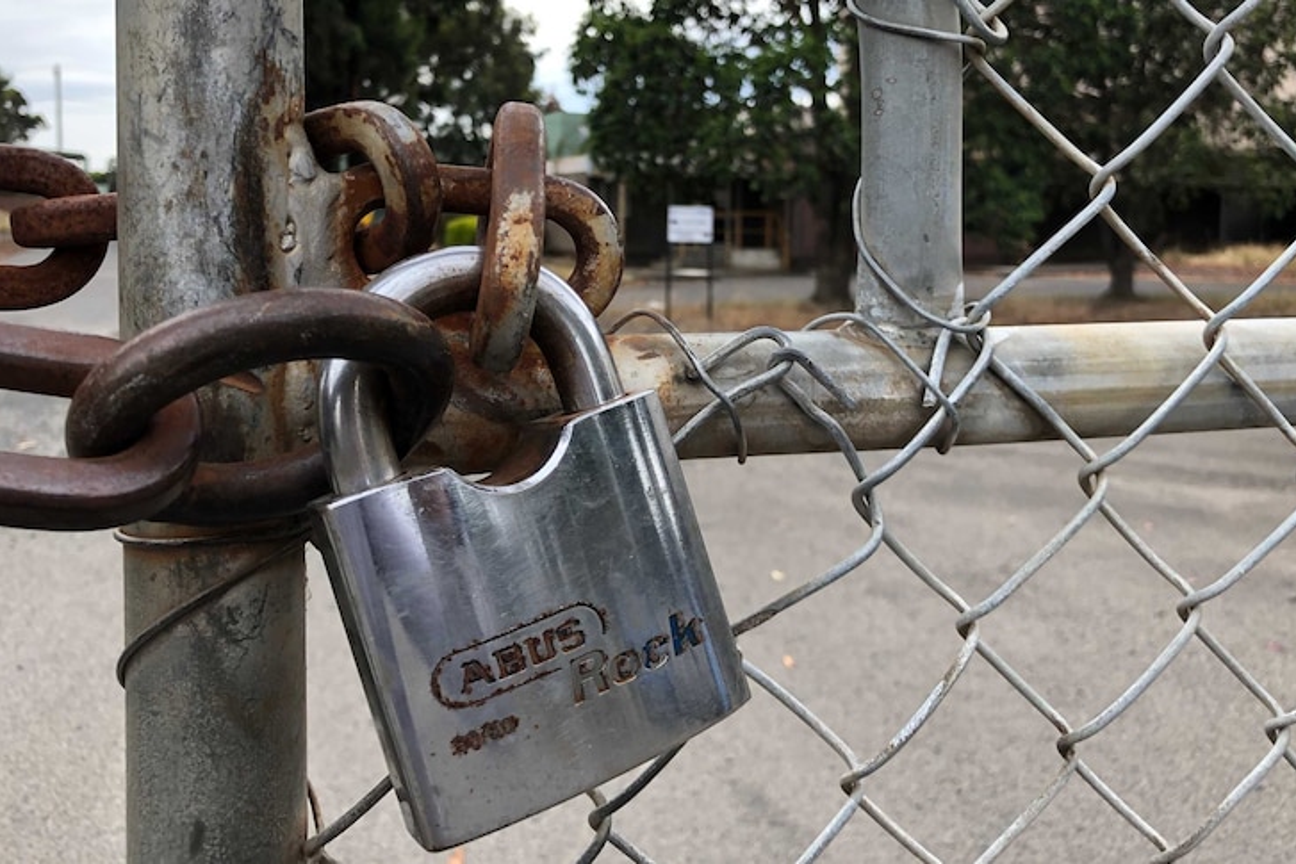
**Is point (177,579) or the rusty metal ring at (261,346) the nearer one?
[A] the rusty metal ring at (261,346) [B] point (177,579)**
A

**camera to the silver padlock distance pls
[A] 26 cm [B] 51 cm [C] 98 cm**
A

**Which has more distance from the camera: point (899,259) or point (578,611)?
[A] point (899,259) [B] point (578,611)**
A

